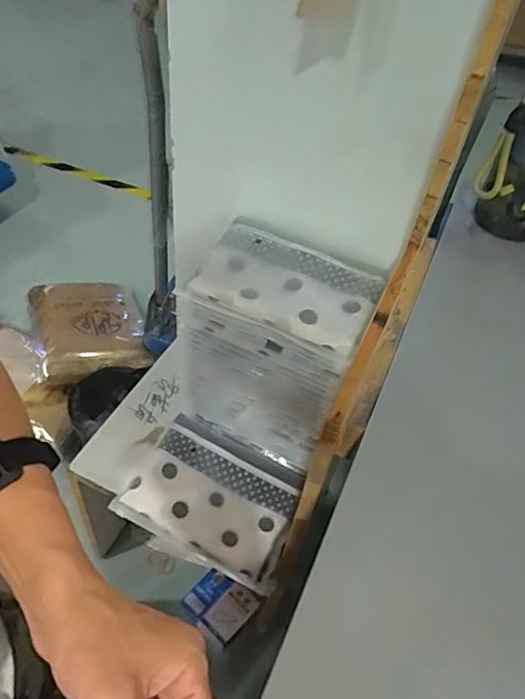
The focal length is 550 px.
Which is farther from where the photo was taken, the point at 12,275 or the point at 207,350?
the point at 12,275

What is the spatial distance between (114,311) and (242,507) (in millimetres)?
707

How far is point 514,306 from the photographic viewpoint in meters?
0.568

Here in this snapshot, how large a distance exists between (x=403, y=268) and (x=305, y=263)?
0.134 metres

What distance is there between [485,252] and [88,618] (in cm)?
53.7

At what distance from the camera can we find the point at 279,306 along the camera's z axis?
637mm

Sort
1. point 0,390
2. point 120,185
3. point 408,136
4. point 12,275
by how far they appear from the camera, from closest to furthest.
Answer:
point 0,390, point 408,136, point 12,275, point 120,185

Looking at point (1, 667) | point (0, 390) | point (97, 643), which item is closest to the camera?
point (97, 643)

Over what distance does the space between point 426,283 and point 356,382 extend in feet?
0.695

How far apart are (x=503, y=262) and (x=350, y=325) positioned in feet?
0.598

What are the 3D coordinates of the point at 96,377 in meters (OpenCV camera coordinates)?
(-0.342, 0.058, 1.121)

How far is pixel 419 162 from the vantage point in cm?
61.6

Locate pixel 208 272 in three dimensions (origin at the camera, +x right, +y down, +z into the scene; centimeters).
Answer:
(-6.6, -9.5, 66.9)

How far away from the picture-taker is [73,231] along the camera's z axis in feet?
5.412

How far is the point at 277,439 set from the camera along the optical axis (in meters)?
0.779

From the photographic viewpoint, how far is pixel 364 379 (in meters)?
0.482

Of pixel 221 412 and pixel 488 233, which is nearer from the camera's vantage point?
pixel 488 233

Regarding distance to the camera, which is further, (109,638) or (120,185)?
(120,185)

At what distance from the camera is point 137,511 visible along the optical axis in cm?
71.0

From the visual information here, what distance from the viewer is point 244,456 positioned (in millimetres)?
777

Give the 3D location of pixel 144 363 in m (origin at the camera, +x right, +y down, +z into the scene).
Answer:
(-0.259, 0.031, 1.195)

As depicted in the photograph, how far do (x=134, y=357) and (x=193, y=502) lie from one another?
1.770 feet

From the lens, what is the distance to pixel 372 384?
500 mm
